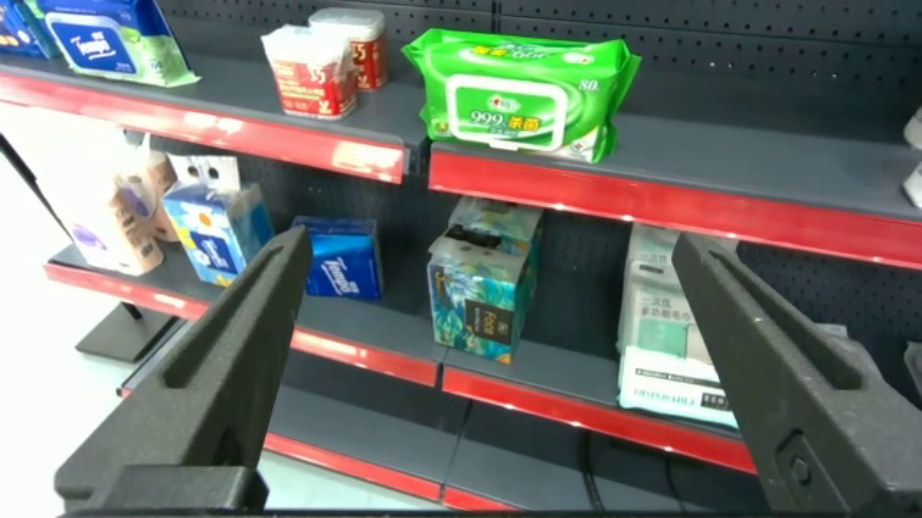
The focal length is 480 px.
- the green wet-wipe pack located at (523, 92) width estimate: 4.1 inches.
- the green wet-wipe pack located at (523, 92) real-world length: 7.0 inches.
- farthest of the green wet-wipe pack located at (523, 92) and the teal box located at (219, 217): The teal box.
